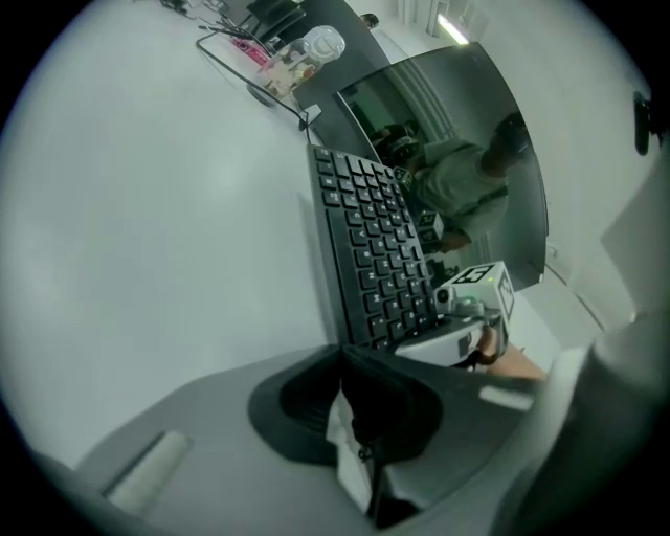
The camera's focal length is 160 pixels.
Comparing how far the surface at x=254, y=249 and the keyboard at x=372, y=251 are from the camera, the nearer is the surface at x=254, y=249.
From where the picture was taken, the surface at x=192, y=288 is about 7.2 cm away.
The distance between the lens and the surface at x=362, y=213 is 14.6 cm.
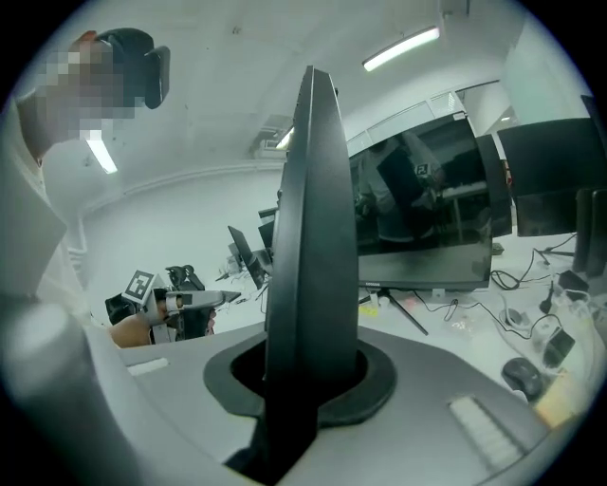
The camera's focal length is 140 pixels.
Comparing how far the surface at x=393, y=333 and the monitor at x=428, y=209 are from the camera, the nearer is the monitor at x=428, y=209.
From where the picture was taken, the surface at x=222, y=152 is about 292.5 cm away.
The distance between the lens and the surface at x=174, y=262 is 223.7 cm.
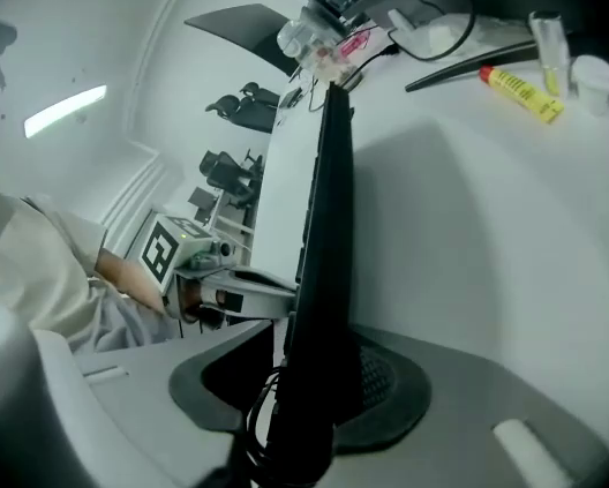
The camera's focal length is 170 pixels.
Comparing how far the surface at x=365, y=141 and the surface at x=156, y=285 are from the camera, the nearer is the surface at x=156, y=285.
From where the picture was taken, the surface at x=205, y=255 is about 18.7 cm away.
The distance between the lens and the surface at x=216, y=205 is 249.0 cm.
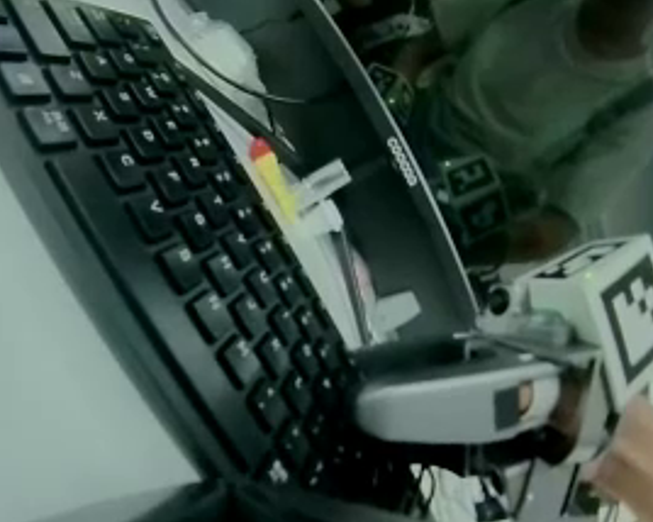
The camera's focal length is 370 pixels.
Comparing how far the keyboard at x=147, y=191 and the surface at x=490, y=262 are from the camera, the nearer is the keyboard at x=147, y=191.
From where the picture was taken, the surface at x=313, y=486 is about 12.5 cm away.
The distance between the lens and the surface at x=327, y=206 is 36.6 cm.
